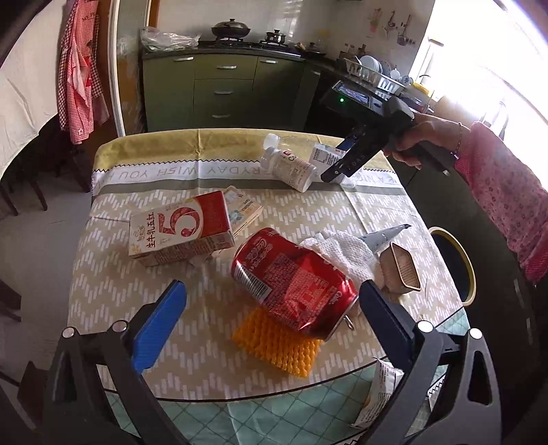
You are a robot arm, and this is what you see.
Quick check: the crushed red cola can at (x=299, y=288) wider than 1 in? yes
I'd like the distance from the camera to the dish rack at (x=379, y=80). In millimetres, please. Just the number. 1022
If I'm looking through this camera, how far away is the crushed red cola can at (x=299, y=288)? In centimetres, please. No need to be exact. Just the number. 17
